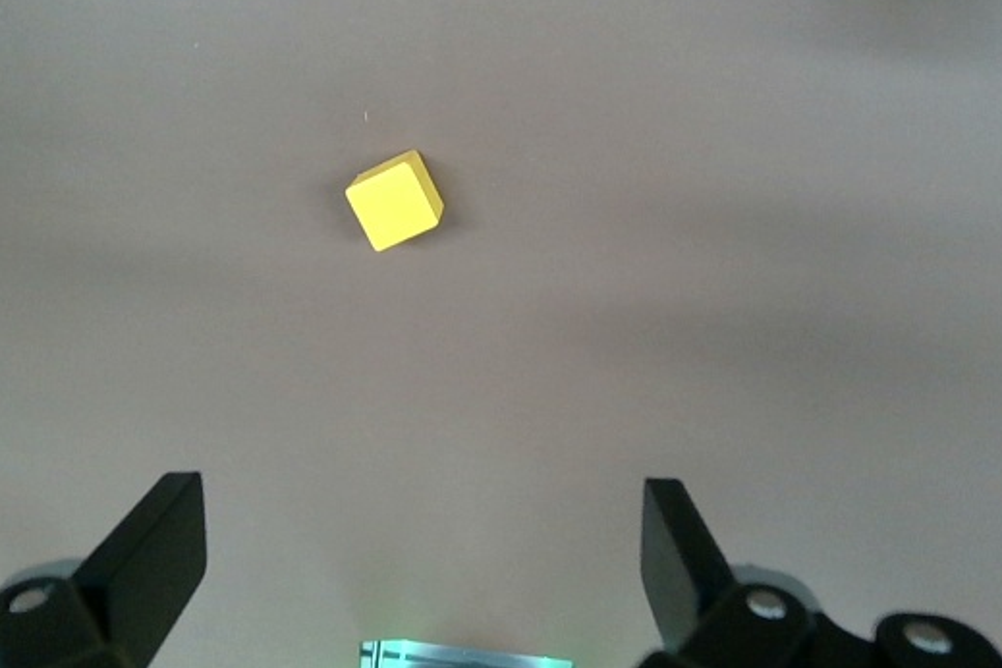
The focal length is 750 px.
For this image, determine the depth of the yellow block. [cm] No need to be exact. Tell me briefly.
Approximately 51 centimetres.
Determine the physical width of the yellow block. [cm] No need to be exact. Tell me briefly.
roughly 6 centimetres
